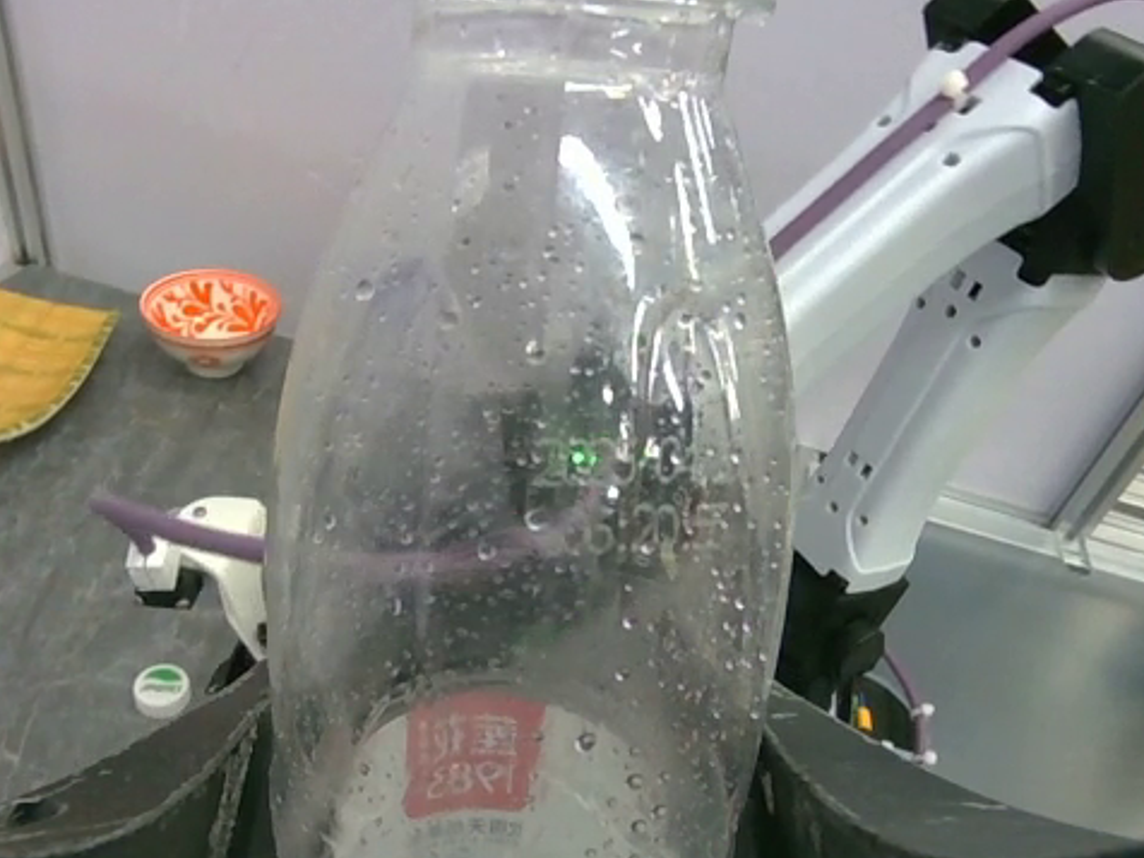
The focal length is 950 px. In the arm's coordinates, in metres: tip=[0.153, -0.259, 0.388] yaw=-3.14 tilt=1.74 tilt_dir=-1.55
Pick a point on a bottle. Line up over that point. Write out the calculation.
Bottle: pixel (532, 527)
Where the gripper would land: below the image
Error right in the image: about -0.005 m
Error up in the image: about -0.045 m (as if seen from straight overhead; perspective puts the point's pixel above the landing spot)
Image right, in the arm's axes = (cos(yaw), sin(yaw)) = (cos(-3.14), sin(-3.14)) = (-1.000, -0.002)
Image up, in the arm's axes = (-sin(yaw), cos(yaw)) = (0.002, -1.000)
Move = error right * image right + error up * image up = -0.005 * (-1.000, -0.002) + (-0.045) * (0.002, -1.000) = (0.005, 0.045) m
New position = tip + move = (0.153, -0.259) + (0.005, 0.045) = (0.158, -0.214) m
Length of the move = sqrt(0.005^2 + 0.045^2) = 0.045 m
Lined up before the move (within 0.02 m)? 0.045 >= 0.02, so no
